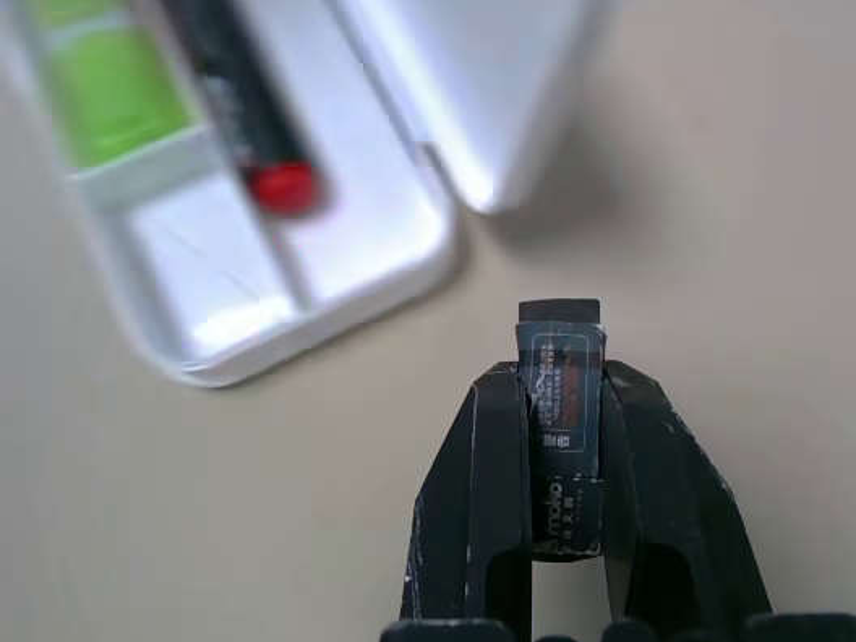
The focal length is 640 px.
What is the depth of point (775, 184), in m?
0.192
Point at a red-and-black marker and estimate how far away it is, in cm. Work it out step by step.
Pixel: (253, 125)
Opposite edges: (205, 97), (261, 71)
Size in pixels = sqrt((261 - 205)^2 + (97 - 71)^2) = 62 px
Real size ≈ 1.6 cm
Distance from the camera = focal length * real size / size in pixels = 640 * 1.6 / 62 = 16.5 cm
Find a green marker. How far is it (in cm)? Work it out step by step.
Pixel: (117, 101)
Opposite edges: (46, 72), (142, 29)
Size in pixels = sqrt((142 - 46)^2 + (72 - 29)^2) = 105 px
Real size ≈ 2.8 cm
Distance from the camera = focal length * real size / size in pixels = 640 * 2.8 / 105 = 17.1 cm
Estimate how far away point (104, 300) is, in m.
0.169
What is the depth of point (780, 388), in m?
0.177
